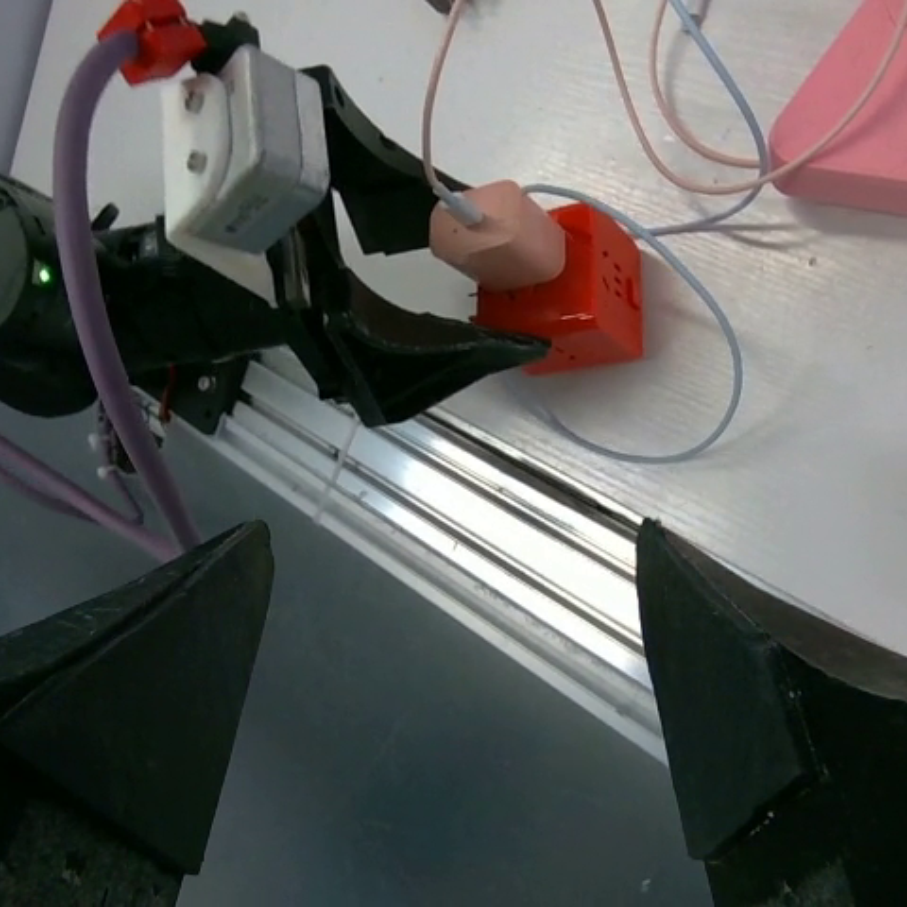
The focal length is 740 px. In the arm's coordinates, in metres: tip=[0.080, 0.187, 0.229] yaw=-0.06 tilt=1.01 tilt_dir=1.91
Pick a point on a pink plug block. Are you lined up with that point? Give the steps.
Pink plug block: pixel (513, 250)
Going straight down, the gripper lands at: (730, 496)
Error right in the image ≈ -0.060 m
Error up in the image ≈ 0.101 m
Image right, in the arm's axes = (cos(yaw), sin(yaw)) = (cos(-0.06), sin(-0.06)) = (0.998, -0.060)
Image up, in the arm's axes = (-sin(yaw), cos(yaw)) = (0.060, 0.998)
Move = error right · image right + error up · image up = -0.060 · (0.998, -0.060) + 0.101 · (0.060, 0.998) = (-0.054, 0.104) m
Target = tip + move = (0.080, 0.187) + (-0.054, 0.104) = (0.026, 0.291) m
Length of the move = √((-0.054)² + 0.104²) = 0.117 m
Lined up (within 0.02 m)? 0.117 ≥ 0.02, so no
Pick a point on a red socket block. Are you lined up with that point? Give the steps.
Red socket block: pixel (588, 310)
Going straight down, the gripper lands at: (730, 496)
Error right in the image ≈ -0.041 m
Error up in the image ≈ 0.079 m
Image right, in the arm's axes = (cos(yaw), sin(yaw)) = (cos(-0.06), sin(-0.06)) = (0.998, -0.060)
Image up, in the arm's axes = (-sin(yaw), cos(yaw)) = (0.060, 0.998)
Move = error right · image right + error up · image up = -0.041 · (0.998, -0.060) + 0.079 · (0.060, 0.998) = (-0.036, 0.081) m
Target = tip + move = (0.080, 0.187) + (-0.036, 0.081) = (0.044, 0.268) m
Length of the move = √((-0.036)² + 0.081²) = 0.089 m
Lined up (within 0.02 m)? 0.089 ≥ 0.02, so no
